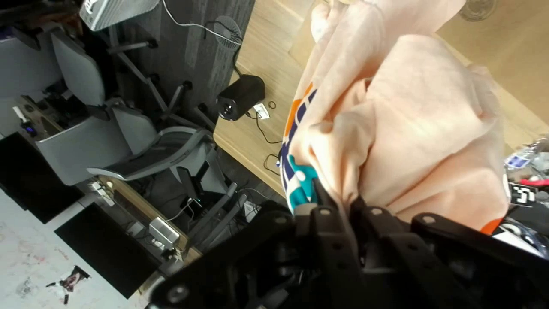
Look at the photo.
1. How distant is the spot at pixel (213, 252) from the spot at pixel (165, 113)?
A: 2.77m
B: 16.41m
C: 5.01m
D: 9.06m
A
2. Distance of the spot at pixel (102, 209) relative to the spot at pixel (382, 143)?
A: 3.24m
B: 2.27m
A
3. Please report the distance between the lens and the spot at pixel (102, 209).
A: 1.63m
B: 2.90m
B
